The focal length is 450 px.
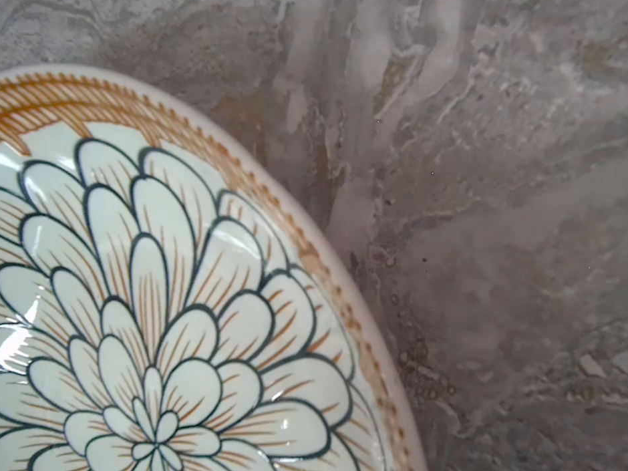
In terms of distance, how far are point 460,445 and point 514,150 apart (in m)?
0.072

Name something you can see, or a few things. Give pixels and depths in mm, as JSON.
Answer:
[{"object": "petal plate", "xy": [127, 368], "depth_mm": 159}]

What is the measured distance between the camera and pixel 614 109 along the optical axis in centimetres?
9.1

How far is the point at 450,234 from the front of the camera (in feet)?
0.361

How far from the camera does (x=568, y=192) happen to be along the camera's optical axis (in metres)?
0.096

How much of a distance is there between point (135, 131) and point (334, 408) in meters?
0.081

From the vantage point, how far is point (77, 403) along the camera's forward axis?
6.83 inches

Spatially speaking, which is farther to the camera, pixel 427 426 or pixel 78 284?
pixel 78 284

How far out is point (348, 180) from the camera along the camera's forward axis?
12.4 cm

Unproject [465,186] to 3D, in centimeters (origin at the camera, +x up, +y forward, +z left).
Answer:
(1.1, 10.8, -3.8)

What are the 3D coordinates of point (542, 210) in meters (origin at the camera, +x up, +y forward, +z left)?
(0.005, 0.099, -0.054)

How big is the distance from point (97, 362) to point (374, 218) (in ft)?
0.364

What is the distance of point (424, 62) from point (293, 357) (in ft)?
0.262

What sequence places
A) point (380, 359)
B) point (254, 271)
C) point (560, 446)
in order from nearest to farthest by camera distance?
1. point (380, 359)
2. point (560, 446)
3. point (254, 271)

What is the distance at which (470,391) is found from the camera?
0.109m

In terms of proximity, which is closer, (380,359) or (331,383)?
(380,359)

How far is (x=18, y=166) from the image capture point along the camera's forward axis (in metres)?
0.149

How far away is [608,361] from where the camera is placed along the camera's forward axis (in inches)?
3.64
